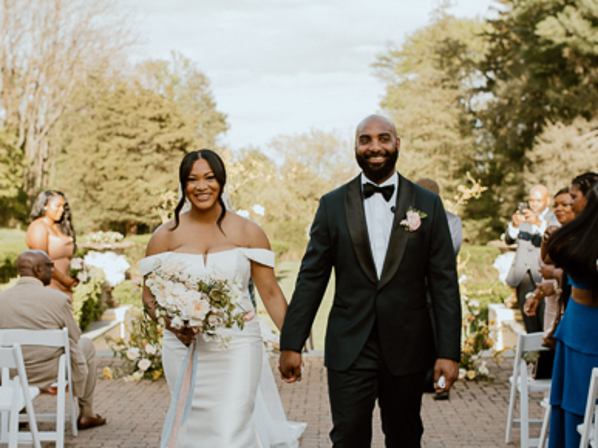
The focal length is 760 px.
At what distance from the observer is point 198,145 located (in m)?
36.7

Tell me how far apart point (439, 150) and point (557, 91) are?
642 cm

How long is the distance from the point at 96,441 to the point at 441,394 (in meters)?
3.64

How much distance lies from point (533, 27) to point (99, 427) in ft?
80.4

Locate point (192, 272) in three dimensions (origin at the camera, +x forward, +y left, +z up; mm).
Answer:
(4142, 586, -268)

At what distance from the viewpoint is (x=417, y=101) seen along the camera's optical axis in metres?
32.4

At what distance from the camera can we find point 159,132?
32590 millimetres

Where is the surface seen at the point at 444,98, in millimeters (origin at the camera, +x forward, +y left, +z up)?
(32490, -6196, 5366)

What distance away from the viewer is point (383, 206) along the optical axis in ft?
13.3

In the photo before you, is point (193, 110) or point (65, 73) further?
point (193, 110)

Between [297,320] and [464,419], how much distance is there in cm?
397

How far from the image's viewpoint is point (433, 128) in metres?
31.9

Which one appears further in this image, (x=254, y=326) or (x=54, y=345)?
(x=54, y=345)

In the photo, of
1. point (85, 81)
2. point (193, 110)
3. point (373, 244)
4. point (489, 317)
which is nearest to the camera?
point (373, 244)

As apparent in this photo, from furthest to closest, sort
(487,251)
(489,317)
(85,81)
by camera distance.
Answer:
(85,81)
(487,251)
(489,317)

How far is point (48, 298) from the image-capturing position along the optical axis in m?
6.61

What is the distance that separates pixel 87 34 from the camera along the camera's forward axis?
36340mm

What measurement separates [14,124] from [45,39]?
4.26 m

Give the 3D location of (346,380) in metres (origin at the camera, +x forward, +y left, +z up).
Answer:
(3.92, -0.25, -0.82)

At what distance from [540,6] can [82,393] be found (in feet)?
74.6

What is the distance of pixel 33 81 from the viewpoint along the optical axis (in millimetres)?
36165

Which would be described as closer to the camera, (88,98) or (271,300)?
(271,300)

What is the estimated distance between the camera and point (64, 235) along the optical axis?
1006 centimetres
